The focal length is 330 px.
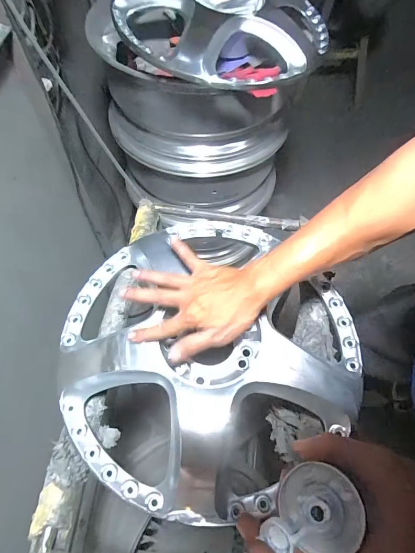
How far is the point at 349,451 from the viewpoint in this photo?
0.838ft

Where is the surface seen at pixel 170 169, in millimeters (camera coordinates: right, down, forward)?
(-91, -260, 807)

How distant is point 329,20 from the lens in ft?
4.596

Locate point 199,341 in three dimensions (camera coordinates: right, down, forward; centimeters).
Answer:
(-1.0, 8.0, 40.7)

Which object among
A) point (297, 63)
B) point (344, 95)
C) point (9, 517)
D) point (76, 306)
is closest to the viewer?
point (76, 306)

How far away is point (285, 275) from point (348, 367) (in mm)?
191

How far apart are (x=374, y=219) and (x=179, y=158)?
0.533 meters

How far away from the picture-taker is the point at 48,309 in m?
0.805

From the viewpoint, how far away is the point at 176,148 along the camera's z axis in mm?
770

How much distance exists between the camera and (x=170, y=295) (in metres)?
0.444

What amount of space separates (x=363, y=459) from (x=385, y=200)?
0.257 m

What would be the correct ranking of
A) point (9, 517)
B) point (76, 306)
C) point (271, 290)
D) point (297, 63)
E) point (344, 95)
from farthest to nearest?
point (344, 95) > point (9, 517) > point (297, 63) > point (76, 306) > point (271, 290)

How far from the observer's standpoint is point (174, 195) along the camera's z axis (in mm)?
904

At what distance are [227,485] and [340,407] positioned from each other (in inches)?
6.82

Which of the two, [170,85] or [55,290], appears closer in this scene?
[170,85]

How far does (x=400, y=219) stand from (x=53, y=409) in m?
0.820

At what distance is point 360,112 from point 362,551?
203.8cm

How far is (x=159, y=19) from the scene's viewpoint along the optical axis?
0.738 metres

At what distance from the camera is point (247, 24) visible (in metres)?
0.592

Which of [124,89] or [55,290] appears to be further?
[55,290]

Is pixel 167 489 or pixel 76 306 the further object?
pixel 76 306

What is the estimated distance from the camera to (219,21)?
0.585m

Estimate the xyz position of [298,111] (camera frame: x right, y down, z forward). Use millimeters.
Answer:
(472, -858, 1716)
